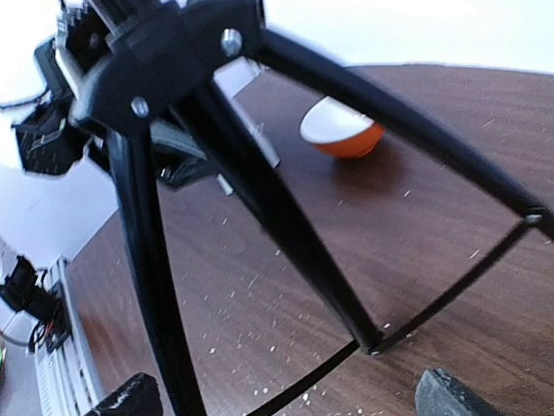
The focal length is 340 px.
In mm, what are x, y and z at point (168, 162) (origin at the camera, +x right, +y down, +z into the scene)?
(-74, -31, 224)

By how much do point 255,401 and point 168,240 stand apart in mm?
316

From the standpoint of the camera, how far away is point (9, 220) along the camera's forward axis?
2.062ft

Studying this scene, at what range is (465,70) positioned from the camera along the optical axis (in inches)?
17.79

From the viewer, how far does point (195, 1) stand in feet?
0.276

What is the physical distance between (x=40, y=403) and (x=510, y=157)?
74.1 centimetres

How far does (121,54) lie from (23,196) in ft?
2.554

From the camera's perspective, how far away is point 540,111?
0.323 metres

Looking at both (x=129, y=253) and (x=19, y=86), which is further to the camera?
(x=19, y=86)

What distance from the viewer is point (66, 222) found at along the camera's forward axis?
0.717m

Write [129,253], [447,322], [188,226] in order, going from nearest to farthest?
[129,253] → [447,322] → [188,226]

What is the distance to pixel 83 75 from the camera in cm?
16.5

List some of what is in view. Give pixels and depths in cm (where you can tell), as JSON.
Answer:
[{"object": "legs", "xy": [289, 234], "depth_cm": 14.4}, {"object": "small white-and-orange bowl", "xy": [344, 135]}]

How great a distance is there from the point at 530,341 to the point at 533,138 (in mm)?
236

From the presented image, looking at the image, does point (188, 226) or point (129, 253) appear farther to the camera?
point (188, 226)

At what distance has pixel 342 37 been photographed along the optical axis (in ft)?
2.031

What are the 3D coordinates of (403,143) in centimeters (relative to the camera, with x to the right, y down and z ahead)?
(16.1, -8.2, 41.0)

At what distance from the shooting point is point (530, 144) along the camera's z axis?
303mm
